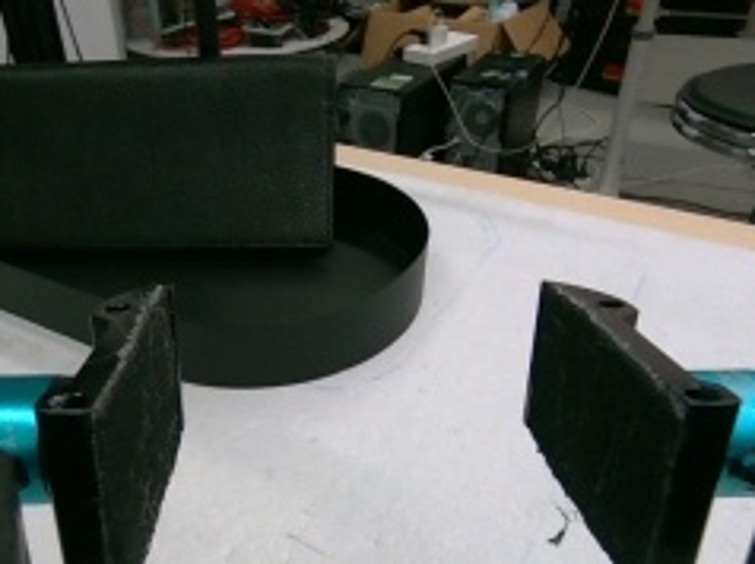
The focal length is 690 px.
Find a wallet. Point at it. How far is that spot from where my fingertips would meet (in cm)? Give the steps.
Where the fingertips would meet: pixel (355, 413), depth ≈ 11.2 cm
Wallet: pixel (163, 153), depth ≈ 33.8 cm
Forward = object depth − fingertip depth = 33.8 − 11.2 = 22.6 cm
Right of the fingertips ≈ -7.6 cm
Down from the fingertips ≈ -11.4 cm
Total distance = √(forward² + right² + down²) = √(22.6² + (-7.6)² + (-11.4)²) = 26.4 cm
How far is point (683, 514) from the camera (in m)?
0.080
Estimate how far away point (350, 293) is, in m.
0.321
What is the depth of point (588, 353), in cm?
9.7
